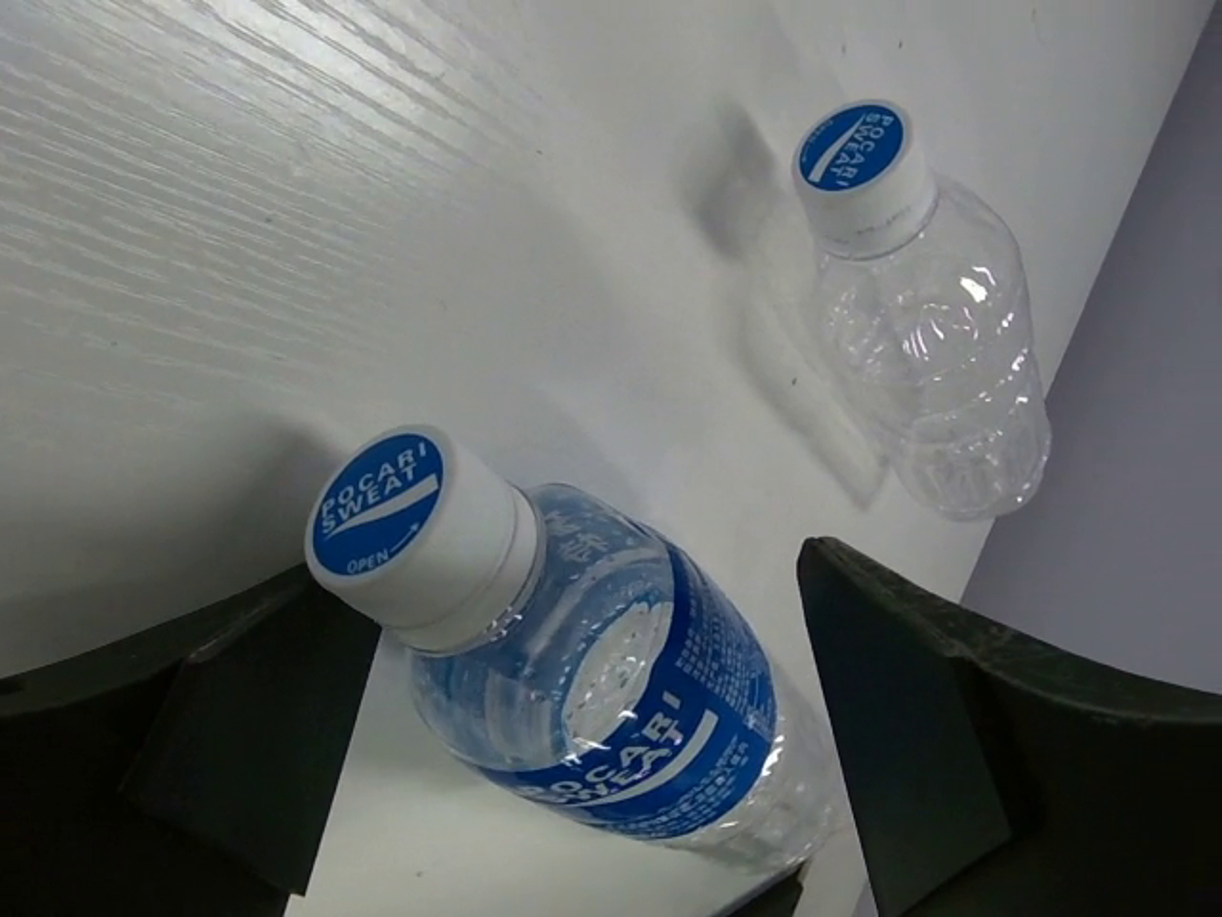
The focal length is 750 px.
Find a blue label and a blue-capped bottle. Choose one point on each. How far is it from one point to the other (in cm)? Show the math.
Blue label: at (854, 144), depth ≈ 17.1 cm
Blue-capped bottle: at (919, 314), depth ≈ 20.7 cm
Gap in the image plane ≈ 4.3 cm
Depth gap = 20.7 - 17.1 = 3.6 cm
Distance = sqrt(gap in the image plane^2 + depth gap^2) = sqrt(4.3^2 + 3.6^2) = 5.6 cm
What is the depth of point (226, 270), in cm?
11.3
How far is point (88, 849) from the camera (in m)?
0.069
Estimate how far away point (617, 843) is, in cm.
27.6
